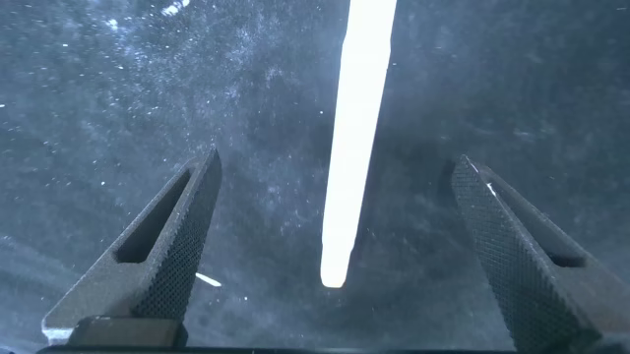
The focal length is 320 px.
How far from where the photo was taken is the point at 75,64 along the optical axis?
4.99 inches

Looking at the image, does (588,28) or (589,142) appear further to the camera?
(589,142)

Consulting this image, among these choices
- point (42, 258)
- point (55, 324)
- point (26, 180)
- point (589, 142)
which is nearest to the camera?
point (55, 324)

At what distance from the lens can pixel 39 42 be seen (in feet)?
0.403

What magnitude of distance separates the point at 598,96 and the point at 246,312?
21.5cm

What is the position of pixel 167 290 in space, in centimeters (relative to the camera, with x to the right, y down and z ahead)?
(-3.7, 2.8, 8.1)

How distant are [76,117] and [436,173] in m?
0.162

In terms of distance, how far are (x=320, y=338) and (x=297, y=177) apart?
0.443 feet

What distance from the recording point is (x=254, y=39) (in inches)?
4.64

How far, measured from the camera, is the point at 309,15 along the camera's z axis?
0.112 meters

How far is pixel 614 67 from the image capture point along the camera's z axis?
0.115 meters

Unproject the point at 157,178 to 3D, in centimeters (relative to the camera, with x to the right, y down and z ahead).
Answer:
(-7.6, -0.1, 15.6)

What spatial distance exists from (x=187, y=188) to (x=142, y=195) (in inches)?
2.99

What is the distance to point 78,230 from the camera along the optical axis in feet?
0.581

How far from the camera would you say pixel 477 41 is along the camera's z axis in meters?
0.114

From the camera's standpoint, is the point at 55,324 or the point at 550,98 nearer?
the point at 55,324

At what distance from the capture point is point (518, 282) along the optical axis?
0.085m

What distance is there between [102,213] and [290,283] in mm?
111

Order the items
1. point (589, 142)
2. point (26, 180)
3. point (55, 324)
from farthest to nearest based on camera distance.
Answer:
point (26, 180) → point (589, 142) → point (55, 324)

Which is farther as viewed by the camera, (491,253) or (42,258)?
(42,258)

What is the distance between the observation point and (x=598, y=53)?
0.113m

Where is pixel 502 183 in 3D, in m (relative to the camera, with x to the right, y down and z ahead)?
(0.063, 0.001, 0.106)
